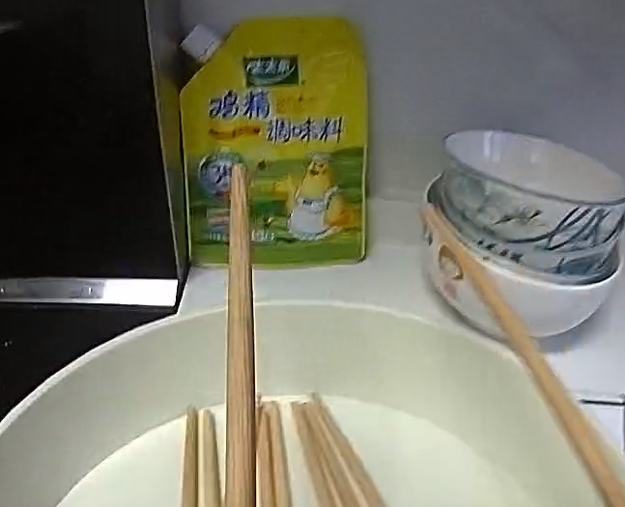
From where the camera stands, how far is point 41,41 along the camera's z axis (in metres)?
0.294

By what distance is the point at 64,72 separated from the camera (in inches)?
12.08

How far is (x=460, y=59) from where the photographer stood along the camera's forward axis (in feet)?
1.257

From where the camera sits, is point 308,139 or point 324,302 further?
point 308,139

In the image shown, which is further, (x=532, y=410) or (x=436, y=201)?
(x=436, y=201)

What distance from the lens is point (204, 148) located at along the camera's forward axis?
393 millimetres

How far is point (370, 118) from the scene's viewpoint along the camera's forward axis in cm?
41.0

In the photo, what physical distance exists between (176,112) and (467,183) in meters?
0.185

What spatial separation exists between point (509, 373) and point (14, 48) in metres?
0.310

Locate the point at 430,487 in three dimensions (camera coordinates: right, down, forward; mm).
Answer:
(58, 108, 261)

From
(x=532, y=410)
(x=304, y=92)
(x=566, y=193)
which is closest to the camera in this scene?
(x=532, y=410)

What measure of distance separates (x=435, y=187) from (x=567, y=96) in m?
0.131

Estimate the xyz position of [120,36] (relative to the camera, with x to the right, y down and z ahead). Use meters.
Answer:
(-0.098, -0.123, 0.297)

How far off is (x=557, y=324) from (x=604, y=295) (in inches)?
1.41

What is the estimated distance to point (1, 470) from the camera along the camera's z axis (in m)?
0.201

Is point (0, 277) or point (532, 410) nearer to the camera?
point (532, 410)

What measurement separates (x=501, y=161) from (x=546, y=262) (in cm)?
8.4

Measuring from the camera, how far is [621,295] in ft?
1.435

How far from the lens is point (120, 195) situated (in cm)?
35.7

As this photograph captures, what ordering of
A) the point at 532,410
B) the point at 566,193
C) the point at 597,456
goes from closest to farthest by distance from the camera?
the point at 597,456, the point at 532,410, the point at 566,193

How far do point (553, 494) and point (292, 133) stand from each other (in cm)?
27.4

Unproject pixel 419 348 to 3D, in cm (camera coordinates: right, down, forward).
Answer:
(5.1, 4.3, 27.4)

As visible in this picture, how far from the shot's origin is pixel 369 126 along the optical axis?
413mm
